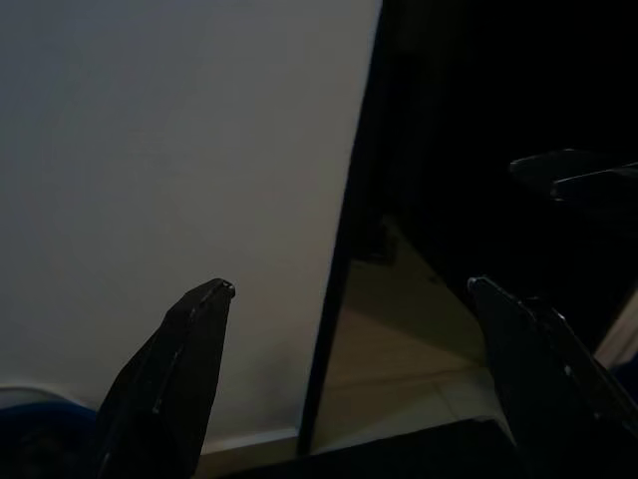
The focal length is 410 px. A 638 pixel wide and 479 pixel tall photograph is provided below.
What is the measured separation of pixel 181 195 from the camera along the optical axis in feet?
1.664

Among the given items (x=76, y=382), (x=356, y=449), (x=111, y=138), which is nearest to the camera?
(x=111, y=138)

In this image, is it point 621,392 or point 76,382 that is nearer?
point 621,392

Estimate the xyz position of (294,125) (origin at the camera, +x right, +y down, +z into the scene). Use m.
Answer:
(-0.037, -0.144, 0.517)

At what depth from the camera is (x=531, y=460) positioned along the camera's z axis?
0.083 meters

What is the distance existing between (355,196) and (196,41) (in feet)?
0.969

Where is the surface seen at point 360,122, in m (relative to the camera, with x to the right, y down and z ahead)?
(0.049, -0.158, 0.553)

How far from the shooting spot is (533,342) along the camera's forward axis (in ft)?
0.267

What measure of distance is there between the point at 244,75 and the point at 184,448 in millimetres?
455

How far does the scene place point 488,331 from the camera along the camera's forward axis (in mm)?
102

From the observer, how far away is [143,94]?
1.436 feet

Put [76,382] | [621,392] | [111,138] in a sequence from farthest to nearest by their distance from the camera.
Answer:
[76,382], [111,138], [621,392]

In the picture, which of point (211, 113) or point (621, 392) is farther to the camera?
point (211, 113)

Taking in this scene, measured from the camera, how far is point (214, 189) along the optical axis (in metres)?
0.519

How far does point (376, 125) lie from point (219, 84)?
21.9 centimetres

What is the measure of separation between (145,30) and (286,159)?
211mm

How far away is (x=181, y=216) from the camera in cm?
52.0

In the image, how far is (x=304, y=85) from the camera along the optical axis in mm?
496

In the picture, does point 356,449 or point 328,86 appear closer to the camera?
point 328,86

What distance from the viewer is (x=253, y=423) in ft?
2.597

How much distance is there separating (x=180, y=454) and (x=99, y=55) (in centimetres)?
44.8

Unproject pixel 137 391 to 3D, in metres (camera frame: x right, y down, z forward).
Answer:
(-0.032, 0.026, 0.070)

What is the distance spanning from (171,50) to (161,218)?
19.8 cm
